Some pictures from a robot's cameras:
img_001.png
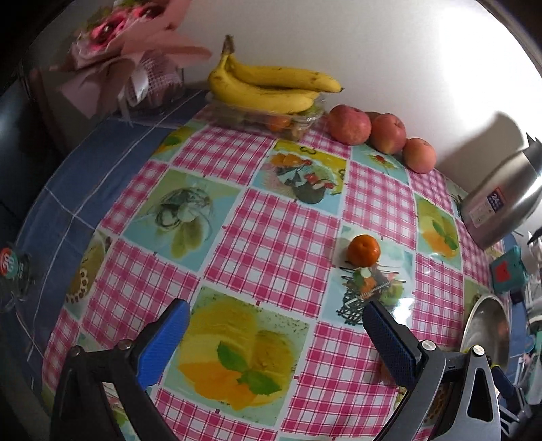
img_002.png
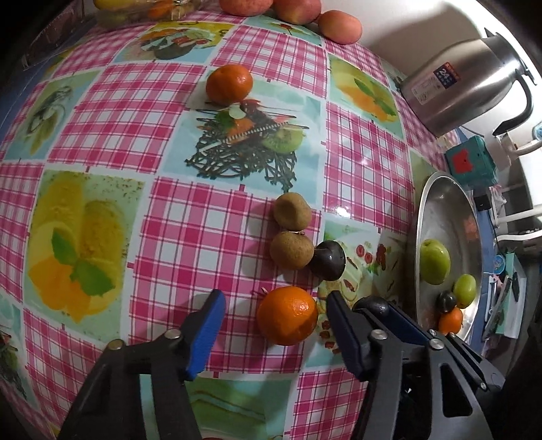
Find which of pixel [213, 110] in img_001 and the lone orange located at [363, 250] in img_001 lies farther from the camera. pixel [213, 110] in img_001
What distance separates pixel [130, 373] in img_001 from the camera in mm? 48
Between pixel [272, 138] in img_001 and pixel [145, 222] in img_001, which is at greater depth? pixel [272, 138] in img_001
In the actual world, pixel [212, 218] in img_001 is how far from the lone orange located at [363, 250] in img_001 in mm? 173
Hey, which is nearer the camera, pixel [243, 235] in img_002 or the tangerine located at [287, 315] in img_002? tangerine located at [287, 315] in img_002
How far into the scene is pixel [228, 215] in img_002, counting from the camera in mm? 134
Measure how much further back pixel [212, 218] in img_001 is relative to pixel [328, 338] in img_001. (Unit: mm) 44
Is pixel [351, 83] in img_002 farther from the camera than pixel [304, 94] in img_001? Nope
